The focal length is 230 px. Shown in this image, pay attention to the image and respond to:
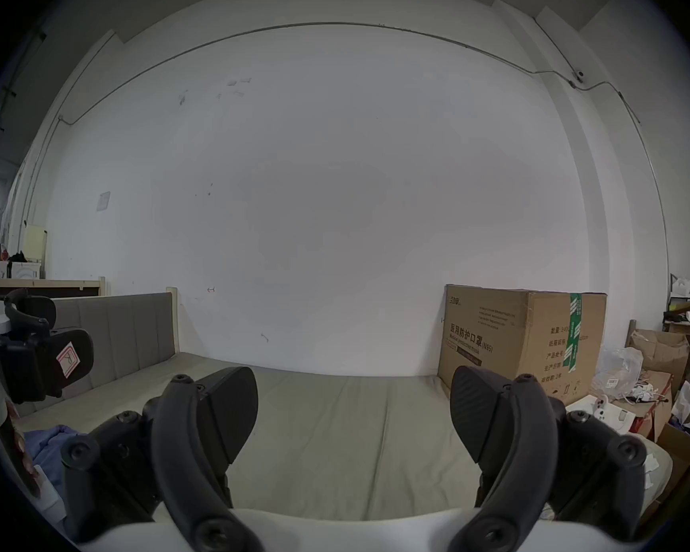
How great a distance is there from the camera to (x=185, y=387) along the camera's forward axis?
6.5cm

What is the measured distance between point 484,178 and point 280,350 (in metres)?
1.511

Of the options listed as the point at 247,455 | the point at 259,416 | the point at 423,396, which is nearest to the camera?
the point at 247,455

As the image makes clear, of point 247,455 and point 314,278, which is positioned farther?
point 314,278

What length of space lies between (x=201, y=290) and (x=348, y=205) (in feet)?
3.078

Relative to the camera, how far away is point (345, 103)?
43.53 inches

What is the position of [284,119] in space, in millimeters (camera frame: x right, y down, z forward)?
(-371, -928, 1109)

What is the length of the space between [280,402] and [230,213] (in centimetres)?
97.3

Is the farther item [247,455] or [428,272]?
[428,272]

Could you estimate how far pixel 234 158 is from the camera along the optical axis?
1109 mm

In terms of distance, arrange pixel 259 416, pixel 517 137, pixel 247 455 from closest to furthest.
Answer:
1. pixel 247 455
2. pixel 259 416
3. pixel 517 137

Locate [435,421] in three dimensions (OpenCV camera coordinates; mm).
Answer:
(321, 526, 661)

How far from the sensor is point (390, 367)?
110.4 centimetres

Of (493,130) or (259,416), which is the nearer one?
(259,416)

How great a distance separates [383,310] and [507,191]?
1067 millimetres

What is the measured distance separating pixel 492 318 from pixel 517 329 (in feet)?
0.470

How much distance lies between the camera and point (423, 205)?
3.621 feet

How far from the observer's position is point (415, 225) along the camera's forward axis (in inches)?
43.51

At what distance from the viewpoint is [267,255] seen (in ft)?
3.632

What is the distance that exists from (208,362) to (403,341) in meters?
1.056

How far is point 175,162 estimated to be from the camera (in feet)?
3.639

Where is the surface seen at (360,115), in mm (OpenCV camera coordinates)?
(85, -937, 1105)

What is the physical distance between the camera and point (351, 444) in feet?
1.831
